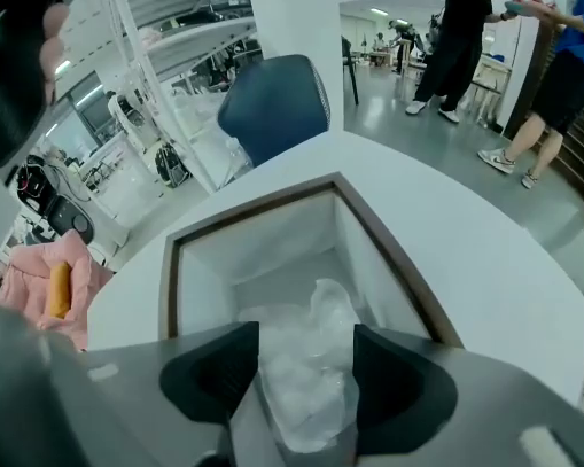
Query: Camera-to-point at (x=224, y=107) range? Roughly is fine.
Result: Roughly 56 cm.
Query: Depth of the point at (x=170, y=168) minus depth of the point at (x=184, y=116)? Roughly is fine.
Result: Roughly 90 cm.
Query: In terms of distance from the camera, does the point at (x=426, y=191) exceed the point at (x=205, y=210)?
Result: No.
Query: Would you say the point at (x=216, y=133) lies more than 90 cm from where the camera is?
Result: No.
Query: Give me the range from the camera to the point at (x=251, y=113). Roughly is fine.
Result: Roughly 55 cm.
